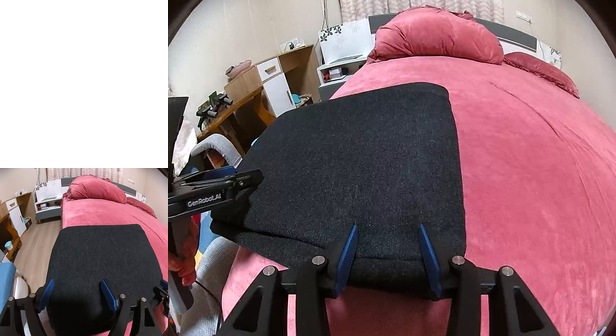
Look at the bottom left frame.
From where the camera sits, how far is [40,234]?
1.113 m

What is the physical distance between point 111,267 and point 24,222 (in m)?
1.480

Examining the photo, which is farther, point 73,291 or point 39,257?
point 39,257

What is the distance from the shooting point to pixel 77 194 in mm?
742

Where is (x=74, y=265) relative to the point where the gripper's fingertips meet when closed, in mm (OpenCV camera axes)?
(-4, -21, 7)

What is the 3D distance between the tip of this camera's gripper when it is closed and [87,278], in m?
0.018

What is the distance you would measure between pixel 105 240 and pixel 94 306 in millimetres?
138

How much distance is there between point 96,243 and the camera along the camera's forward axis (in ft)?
0.561

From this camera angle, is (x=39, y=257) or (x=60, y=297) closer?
(x=60, y=297)

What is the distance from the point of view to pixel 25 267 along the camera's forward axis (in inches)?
26.99

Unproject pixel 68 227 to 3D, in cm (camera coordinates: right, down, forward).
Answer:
(-4.0, -6.7, 20.2)

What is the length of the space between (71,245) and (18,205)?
1790mm

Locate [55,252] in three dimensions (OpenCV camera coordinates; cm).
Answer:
(-5.6, 0.2, 15.1)

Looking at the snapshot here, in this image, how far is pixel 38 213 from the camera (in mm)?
1165

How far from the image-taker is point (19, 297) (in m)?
0.310

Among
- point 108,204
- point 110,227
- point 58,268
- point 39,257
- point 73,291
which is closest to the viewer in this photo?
point 73,291

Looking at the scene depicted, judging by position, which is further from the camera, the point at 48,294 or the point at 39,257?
the point at 39,257

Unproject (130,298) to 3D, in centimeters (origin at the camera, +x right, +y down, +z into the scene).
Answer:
(5.4, 5.0, 6.5)

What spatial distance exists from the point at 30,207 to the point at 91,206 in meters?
1.644

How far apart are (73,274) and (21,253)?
42.06 inches

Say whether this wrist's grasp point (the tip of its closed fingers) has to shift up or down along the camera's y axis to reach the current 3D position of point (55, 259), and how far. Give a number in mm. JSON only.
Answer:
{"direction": "up", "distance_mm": 31}

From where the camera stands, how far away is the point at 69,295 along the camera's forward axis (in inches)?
3.94

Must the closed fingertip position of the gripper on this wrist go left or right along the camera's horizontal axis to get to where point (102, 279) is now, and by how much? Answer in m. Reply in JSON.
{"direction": "right", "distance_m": 0.043}

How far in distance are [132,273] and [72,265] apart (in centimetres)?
11.7

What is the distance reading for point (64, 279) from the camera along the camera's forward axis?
11.6cm

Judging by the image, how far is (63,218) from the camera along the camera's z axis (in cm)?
44.7

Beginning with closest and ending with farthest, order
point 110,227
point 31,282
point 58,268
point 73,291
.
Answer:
point 73,291, point 58,268, point 110,227, point 31,282
